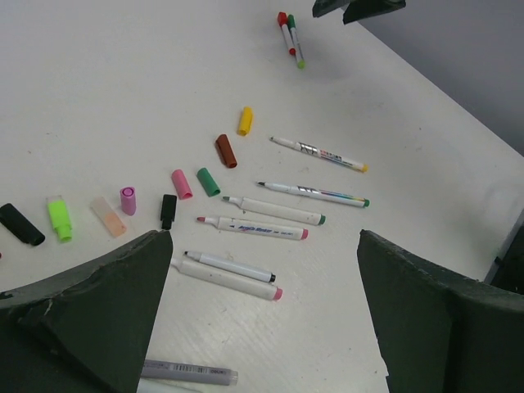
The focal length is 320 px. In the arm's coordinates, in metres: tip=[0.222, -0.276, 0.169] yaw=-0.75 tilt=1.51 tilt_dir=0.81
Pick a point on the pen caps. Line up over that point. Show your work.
Pen caps: at (208, 181)
Spot straight below the gripper: (209, 322)
Offset right in the picture ≈ -0.019 m
Offset up in the picture ≈ 0.134 m
Picture right, in the arm's axes = (cos(yaw), sin(yaw)) = (cos(-0.75), sin(-0.75)) = (0.732, -0.682)
Picture up, in the arm's axes = (-sin(yaw), cos(yaw)) = (0.682, 0.732)
Move = offset right × picture right + offset up × picture up = -0.019 × (0.732, -0.682) + 0.134 × (0.682, 0.732) = (0.077, 0.111) m
New position = tip + move = (0.222, -0.276) + (0.077, 0.111) = (0.299, -0.165) m
Distance to move = √(0.077² + 0.111²) = 0.135 m
Already lined up (within 0.02 m)? 0.135 ≥ 0.02, so no
